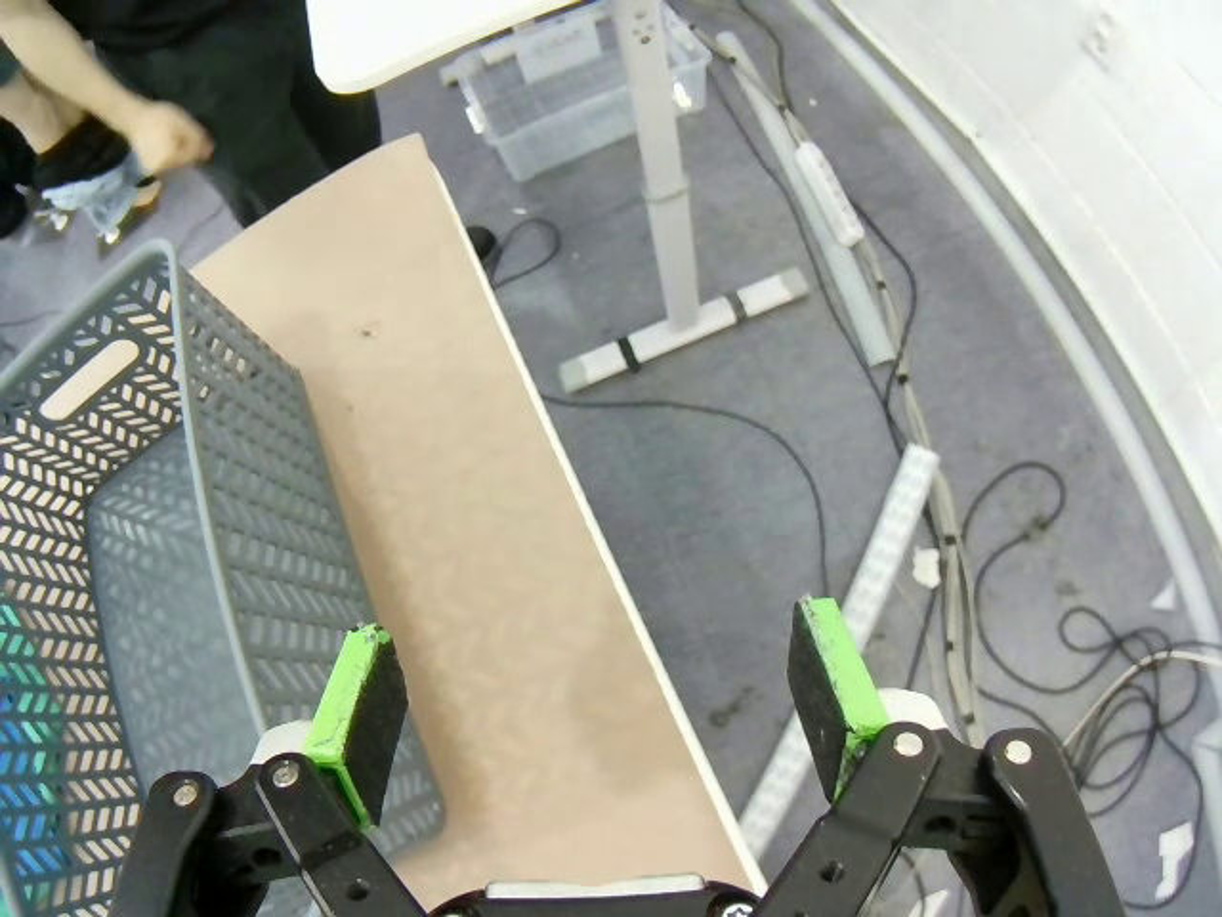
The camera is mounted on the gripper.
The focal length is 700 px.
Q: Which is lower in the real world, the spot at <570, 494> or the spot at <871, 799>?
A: the spot at <570, 494>
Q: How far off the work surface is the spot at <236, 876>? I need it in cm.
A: 23 centimeters
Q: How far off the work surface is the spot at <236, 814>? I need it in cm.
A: 23 centimeters
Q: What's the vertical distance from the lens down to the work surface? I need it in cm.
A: 31 centimeters
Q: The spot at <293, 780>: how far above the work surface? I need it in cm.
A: 23 centimeters
